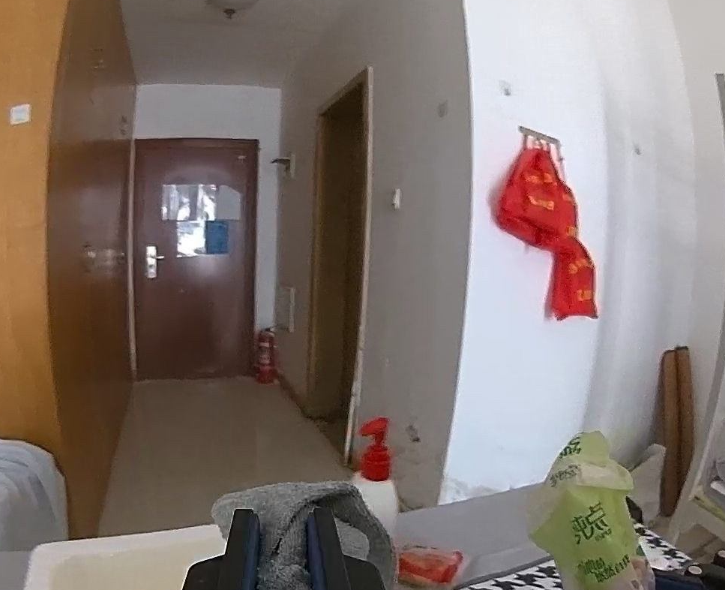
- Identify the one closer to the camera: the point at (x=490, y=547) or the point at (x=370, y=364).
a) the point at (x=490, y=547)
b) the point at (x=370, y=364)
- a
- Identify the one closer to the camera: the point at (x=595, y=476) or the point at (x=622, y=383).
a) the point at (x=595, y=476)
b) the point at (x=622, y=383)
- a
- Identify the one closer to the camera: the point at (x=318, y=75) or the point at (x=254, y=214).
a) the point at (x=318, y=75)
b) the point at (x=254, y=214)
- a
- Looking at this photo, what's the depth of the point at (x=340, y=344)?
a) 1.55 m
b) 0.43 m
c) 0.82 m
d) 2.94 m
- d
